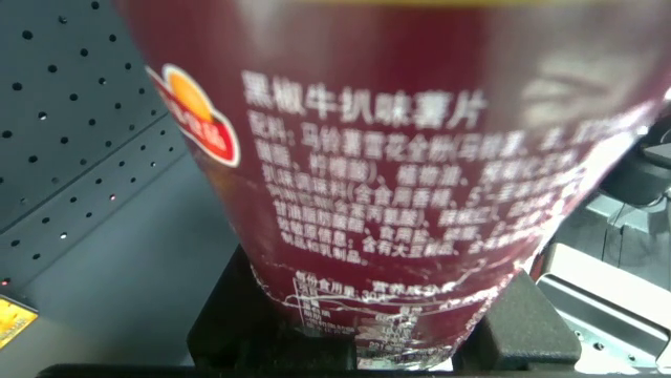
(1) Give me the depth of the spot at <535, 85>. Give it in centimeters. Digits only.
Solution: 3.4
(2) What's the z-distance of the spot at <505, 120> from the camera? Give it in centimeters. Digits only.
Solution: 3.6
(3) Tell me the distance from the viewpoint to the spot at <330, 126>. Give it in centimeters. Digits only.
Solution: 3.8
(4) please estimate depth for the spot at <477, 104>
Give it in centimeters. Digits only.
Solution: 3.5
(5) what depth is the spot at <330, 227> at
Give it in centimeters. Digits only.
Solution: 4.8
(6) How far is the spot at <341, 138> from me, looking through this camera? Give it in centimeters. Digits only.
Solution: 3.8
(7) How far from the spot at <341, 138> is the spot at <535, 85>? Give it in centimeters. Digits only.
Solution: 2.0
